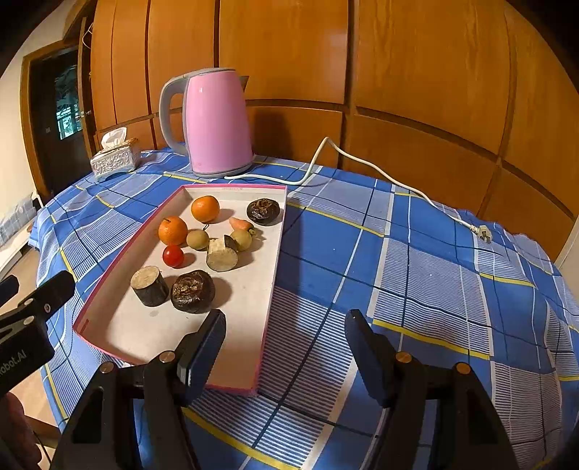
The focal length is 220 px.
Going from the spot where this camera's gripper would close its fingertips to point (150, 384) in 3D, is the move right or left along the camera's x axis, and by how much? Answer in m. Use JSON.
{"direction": "left", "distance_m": 0.046}

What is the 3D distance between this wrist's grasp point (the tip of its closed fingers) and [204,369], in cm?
6.3

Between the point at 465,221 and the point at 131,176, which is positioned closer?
the point at 465,221

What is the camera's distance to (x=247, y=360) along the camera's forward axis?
0.542 ft

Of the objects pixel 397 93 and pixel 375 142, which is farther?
pixel 375 142

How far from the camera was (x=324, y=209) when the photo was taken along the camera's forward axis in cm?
35.6

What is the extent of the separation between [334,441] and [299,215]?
0.972 feet

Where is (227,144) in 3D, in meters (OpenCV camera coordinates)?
(-0.117, -0.221, 0.408)

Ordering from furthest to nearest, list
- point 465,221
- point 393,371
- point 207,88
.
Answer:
point 465,221
point 207,88
point 393,371

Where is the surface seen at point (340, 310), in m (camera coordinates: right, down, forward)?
(0.056, 0.058, 0.214)

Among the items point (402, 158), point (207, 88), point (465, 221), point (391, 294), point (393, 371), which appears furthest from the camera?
point (402, 158)

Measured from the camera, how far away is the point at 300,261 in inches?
10.40

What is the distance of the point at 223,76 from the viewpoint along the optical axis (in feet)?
1.060

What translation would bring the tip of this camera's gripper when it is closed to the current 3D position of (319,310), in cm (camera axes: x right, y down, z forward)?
(3.3, 2.1, 8.3)

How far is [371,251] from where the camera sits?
28.5 cm

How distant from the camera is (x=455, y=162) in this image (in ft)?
1.195

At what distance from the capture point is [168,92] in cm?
32.5

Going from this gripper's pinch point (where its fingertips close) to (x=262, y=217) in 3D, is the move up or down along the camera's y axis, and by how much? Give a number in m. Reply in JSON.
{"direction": "up", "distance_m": 0.083}

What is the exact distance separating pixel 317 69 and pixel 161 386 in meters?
0.575

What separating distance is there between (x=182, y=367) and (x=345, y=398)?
136mm

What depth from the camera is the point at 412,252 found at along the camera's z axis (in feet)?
0.940

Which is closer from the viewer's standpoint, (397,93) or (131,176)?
(397,93)

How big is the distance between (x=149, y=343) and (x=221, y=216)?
21.3 cm

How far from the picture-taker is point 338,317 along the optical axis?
0.680 feet

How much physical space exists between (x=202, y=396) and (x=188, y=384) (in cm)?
10.5

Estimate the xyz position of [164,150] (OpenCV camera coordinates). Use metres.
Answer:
(-0.458, -0.387, 0.693)

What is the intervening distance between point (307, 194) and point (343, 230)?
109mm
